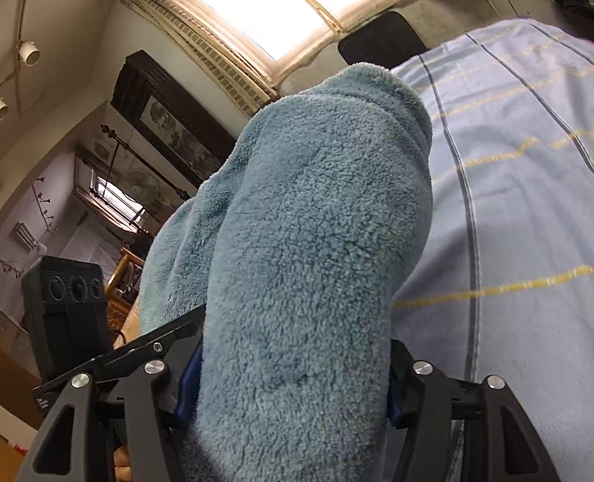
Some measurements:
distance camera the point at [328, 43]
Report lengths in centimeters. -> About 114.8 cm
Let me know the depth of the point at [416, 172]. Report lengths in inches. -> About 4.4 in
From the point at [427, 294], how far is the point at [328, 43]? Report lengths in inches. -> About 57.8 in
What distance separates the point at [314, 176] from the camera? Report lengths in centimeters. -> About 10.3 cm
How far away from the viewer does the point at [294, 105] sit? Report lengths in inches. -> About 5.0 in
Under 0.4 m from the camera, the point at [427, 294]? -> Yes
